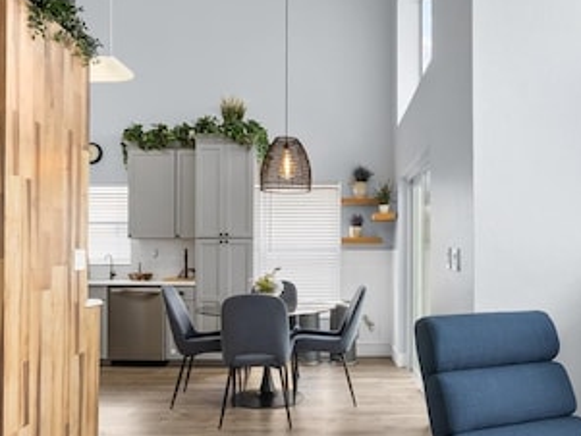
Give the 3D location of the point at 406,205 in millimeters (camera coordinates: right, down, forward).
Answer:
(1223, -126, 6725)

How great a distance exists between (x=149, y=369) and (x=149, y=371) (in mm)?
113

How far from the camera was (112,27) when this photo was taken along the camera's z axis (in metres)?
7.80

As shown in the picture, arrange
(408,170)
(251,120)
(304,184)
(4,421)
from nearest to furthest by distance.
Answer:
(4,421) < (304,184) < (408,170) < (251,120)

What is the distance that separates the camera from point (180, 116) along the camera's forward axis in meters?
7.62

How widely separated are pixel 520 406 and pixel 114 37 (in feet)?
22.2

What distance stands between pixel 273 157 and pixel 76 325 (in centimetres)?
203

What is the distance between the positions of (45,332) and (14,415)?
453mm

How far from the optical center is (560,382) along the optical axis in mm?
2458

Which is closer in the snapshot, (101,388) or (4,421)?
(4,421)

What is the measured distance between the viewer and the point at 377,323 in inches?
285

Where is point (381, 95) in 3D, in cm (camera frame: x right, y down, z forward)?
(106, -141, 749)

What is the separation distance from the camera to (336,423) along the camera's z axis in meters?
4.35

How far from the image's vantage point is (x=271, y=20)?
25.1 ft

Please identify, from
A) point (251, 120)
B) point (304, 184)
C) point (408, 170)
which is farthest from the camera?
point (251, 120)

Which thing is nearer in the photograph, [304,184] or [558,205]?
[558,205]

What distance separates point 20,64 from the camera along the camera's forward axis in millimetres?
3091

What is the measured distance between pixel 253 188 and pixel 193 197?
669mm

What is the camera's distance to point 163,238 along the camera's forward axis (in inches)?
280

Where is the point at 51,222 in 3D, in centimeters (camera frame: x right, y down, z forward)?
(-122, 3, 339)

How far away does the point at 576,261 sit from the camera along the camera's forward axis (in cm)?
294

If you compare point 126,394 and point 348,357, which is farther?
point 348,357

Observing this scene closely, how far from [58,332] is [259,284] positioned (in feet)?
7.07
